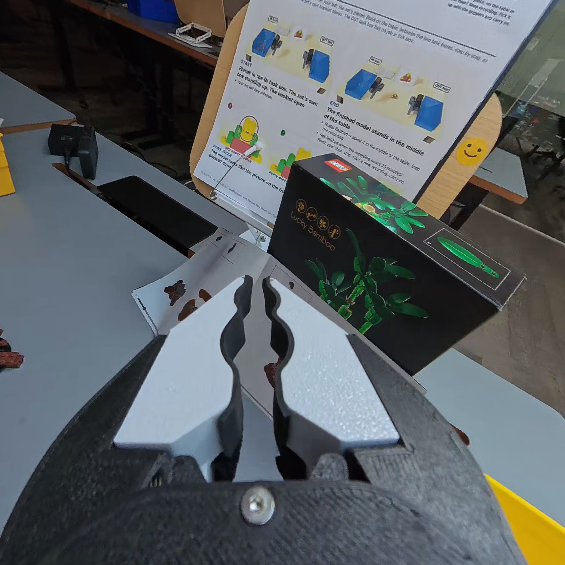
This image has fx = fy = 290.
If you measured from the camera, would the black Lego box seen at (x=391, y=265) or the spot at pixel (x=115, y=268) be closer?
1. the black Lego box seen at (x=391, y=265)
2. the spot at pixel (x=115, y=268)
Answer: 1.
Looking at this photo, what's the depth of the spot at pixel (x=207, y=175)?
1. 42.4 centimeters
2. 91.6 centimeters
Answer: 1.
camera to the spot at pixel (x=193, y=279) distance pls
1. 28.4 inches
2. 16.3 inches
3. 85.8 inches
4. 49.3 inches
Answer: 2.
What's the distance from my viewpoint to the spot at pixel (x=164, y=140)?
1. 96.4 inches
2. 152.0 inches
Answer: 1.
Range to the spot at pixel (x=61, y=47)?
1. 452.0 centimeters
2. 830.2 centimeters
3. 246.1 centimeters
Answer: 3.
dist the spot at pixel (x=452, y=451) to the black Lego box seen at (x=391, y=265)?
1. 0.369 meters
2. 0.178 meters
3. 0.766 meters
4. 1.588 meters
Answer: 2.
